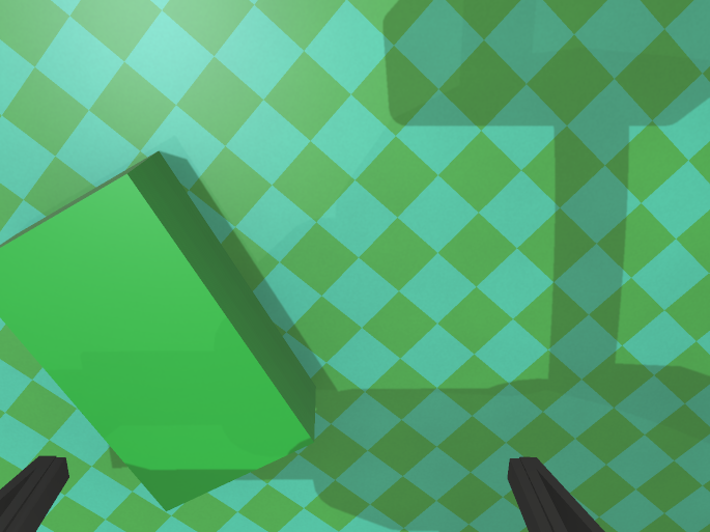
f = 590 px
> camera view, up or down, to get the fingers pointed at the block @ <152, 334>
Up
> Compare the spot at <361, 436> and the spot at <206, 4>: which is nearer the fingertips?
The spot at <361, 436>
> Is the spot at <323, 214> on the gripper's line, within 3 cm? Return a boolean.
False
